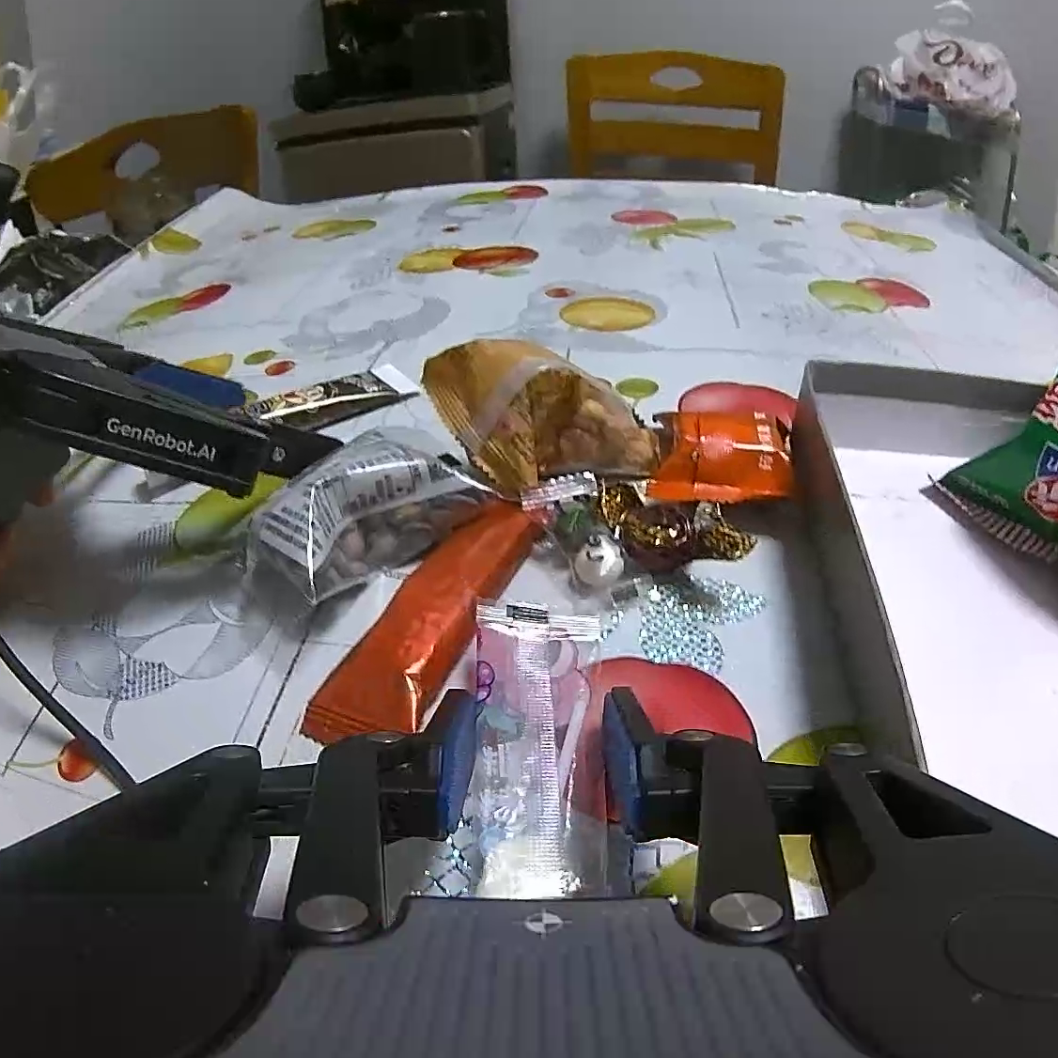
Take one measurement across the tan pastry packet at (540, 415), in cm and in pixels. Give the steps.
Actual size ≈ 4.8 cm
Edges: (482, 467), (588, 374)
Size in the image = √((588 - 482)² + (467 - 374)²) = 141 px
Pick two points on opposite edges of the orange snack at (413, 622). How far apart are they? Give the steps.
Actual size ≈ 2.5 cm
Edges: (389, 604), (459, 657)
Size in the image = √((459 - 389)² + (657 - 604)²) = 88 px
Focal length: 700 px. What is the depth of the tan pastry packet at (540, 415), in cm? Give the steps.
Depth = focal length · actual size / size in the image = 700 · 4.8 / 141 = 23.8 cm
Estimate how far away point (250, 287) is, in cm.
48.3
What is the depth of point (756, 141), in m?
1.142
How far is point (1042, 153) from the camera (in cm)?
113.8
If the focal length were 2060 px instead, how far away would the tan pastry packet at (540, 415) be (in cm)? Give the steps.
Depth = focal length · actual size / size in the image = 2060 · 4.8 / 141 = 70.1 cm
